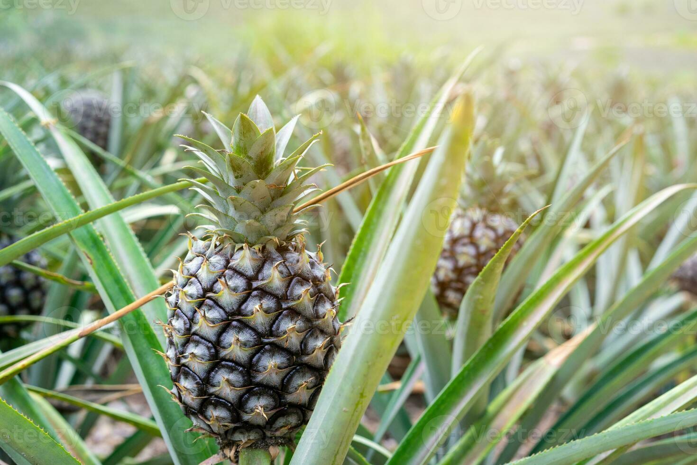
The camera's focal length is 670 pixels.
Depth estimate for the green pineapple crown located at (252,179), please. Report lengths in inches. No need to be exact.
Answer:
18 inches
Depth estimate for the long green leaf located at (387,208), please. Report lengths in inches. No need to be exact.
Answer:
21 inches
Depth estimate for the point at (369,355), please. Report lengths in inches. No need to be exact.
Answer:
15 inches
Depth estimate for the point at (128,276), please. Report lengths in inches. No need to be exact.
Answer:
21 inches
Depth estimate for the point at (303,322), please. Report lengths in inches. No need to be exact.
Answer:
18 inches
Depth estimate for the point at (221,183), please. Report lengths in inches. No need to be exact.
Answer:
18 inches
